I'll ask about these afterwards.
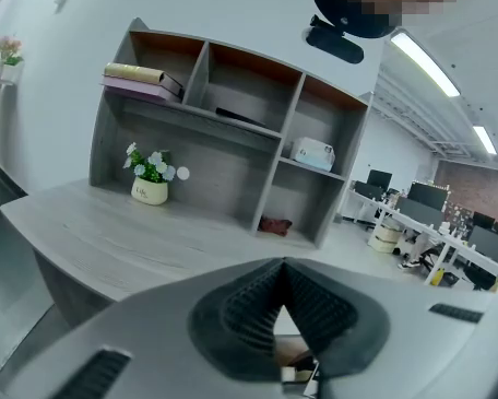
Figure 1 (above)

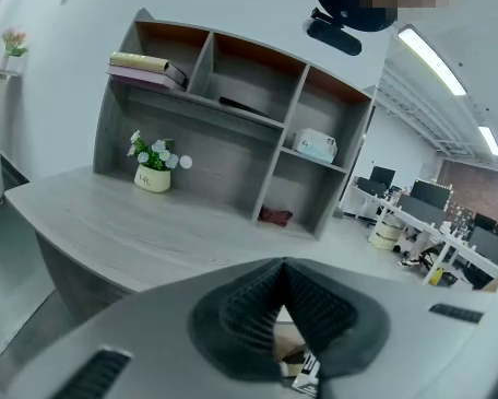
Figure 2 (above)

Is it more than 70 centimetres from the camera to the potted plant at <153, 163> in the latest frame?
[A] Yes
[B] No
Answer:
[B]
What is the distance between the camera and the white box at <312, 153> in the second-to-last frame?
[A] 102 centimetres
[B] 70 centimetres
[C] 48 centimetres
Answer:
[C]
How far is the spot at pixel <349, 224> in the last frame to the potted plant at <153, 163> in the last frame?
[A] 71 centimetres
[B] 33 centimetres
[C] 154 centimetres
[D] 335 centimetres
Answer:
[D]
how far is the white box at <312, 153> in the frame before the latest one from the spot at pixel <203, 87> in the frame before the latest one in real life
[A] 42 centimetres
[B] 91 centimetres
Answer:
[A]
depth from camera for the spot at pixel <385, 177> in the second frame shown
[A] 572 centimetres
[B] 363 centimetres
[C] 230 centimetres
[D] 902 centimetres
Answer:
[C]
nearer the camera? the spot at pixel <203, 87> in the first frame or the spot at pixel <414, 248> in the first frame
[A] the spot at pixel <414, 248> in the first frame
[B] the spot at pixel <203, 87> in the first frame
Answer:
[B]
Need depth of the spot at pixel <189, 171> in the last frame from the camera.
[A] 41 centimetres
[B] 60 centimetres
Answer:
[B]
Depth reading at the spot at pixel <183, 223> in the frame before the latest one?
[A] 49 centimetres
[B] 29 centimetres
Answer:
[A]
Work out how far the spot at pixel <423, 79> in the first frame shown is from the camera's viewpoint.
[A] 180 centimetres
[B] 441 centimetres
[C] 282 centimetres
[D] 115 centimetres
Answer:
[D]
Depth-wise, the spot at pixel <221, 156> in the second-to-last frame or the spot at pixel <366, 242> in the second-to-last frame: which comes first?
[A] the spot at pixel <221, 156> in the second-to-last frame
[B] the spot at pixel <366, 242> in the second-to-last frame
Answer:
[A]
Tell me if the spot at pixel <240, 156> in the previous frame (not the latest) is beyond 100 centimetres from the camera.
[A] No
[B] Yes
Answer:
[A]
